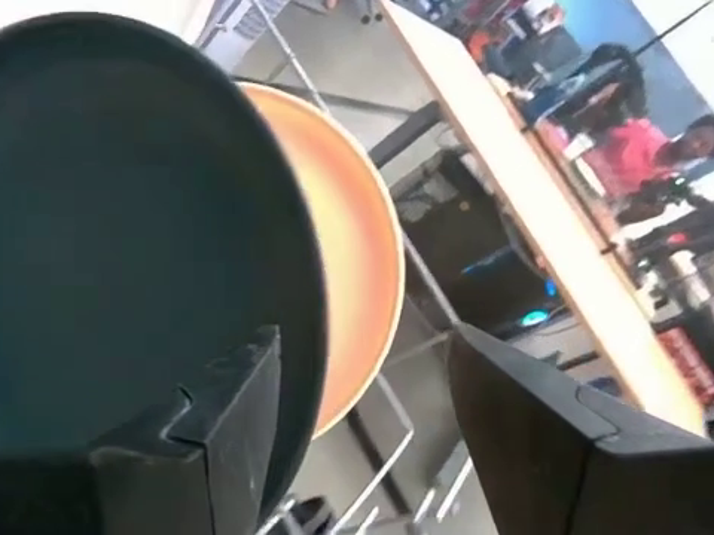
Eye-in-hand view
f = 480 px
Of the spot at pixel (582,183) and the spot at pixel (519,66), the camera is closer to the spot at pixel (582,183).
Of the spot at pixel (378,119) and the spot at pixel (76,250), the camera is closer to the spot at pixel (76,250).
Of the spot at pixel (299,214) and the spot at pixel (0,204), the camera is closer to the spot at pixel (299,214).
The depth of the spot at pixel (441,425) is 2.1 metres.
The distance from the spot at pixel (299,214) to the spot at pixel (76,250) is 0.1 metres.
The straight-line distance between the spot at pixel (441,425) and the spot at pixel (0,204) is 2.1 metres.
